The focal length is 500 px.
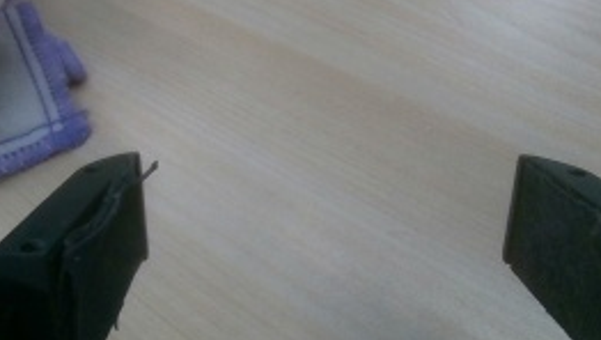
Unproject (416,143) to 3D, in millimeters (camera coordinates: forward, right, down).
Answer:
(167, 38, -9)

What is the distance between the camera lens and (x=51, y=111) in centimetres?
17.2

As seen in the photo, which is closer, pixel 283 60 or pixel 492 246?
pixel 492 246

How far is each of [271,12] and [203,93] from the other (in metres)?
0.048

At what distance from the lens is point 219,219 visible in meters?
0.157

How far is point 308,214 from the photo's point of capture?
156 millimetres

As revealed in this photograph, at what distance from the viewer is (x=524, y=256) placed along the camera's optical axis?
0.316ft

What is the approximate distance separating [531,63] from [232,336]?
13.9cm

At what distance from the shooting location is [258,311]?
14.2cm

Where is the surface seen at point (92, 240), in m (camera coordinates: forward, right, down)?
(0.071, -0.030, 0.010)

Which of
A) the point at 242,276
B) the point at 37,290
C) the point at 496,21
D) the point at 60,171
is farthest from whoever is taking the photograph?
the point at 496,21

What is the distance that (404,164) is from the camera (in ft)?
0.535

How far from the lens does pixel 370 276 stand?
0.145 metres

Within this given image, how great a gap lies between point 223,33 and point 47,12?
8.4cm

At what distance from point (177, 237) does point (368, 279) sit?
0.059 m

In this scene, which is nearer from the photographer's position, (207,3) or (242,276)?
(242,276)

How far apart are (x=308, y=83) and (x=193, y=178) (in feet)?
0.178

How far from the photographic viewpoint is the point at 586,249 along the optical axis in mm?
79

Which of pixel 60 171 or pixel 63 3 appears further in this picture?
pixel 63 3

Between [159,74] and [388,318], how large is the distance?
0.121 m

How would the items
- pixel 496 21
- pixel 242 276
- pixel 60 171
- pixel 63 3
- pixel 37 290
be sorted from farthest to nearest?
pixel 63 3
pixel 496 21
pixel 60 171
pixel 242 276
pixel 37 290

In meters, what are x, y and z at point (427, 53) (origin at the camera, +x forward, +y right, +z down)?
(0.187, 0.047, -0.043)

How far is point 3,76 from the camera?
171 mm
